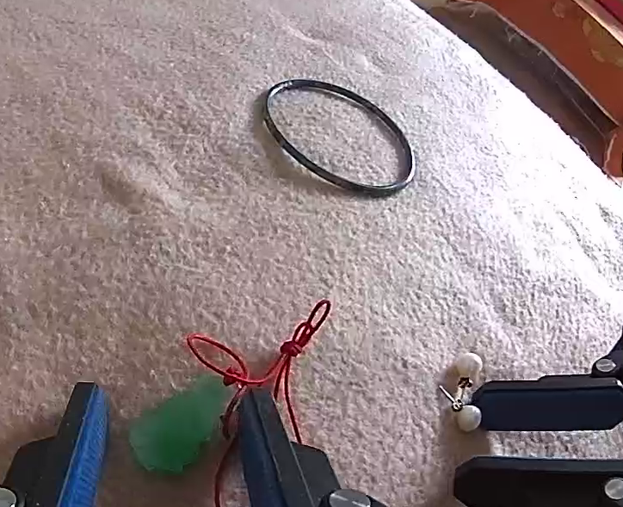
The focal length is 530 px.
Question: How big is the depth gap between the green pendant located at (175, 433) and the spot at pixel (258, 482)? Answer in a sentence.
Answer: Seen from the camera, the green pendant located at (175, 433) lies further off than the spot at pixel (258, 482) by about 1.1 inches.

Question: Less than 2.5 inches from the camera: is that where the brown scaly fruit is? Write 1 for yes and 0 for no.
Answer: There isn't a brown scaly fruit in this view.

